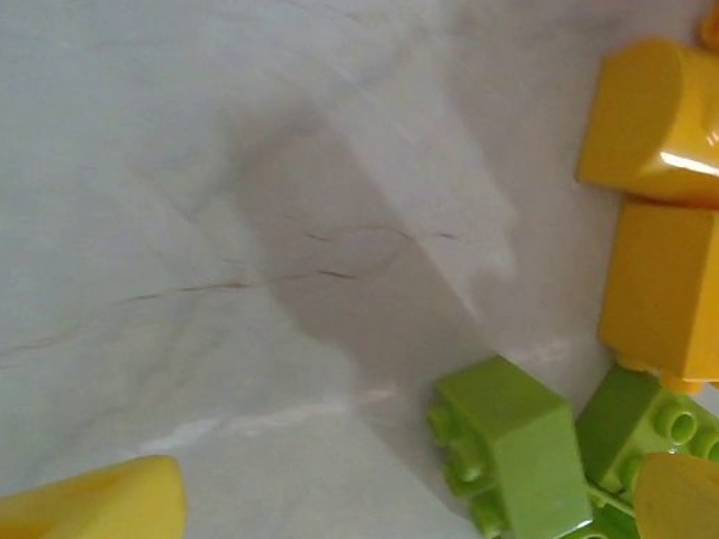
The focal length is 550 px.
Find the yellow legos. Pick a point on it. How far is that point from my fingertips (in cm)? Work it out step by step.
Where the fingertips would meet: pixel (409, 483), depth ≈ 9.3 cm
Yellow legos: pixel (705, 288), depth ≈ 12.0 cm
Forward = object depth − fingertip depth = 12.0 − 9.3 = 2.7 cm
Right of the fingertips ≈ 6.5 cm
Down from the fingertips ≈ -3.2 cm
Distance = √(forward² + right² + down²) = √(2.7² + 6.5² + (-3.2)²) = 7.7 cm
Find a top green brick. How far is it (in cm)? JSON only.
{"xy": [514, 454], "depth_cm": 11.3}
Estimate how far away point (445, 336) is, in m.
0.138
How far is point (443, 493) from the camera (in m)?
0.147
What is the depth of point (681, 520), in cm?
7.9
